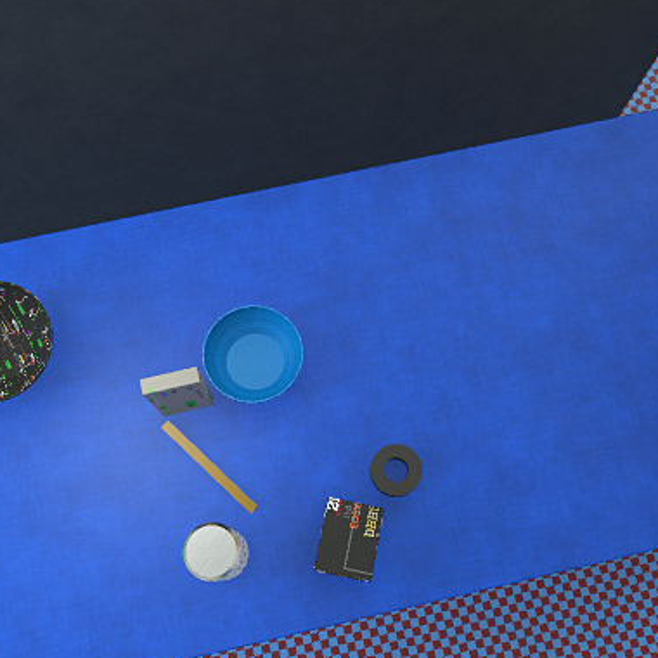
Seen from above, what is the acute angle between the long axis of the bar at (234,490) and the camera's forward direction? 49°
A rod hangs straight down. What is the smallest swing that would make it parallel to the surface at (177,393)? 1°
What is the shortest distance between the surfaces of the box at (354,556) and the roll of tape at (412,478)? 2.4 cm
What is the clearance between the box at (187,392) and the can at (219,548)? 16.0 cm
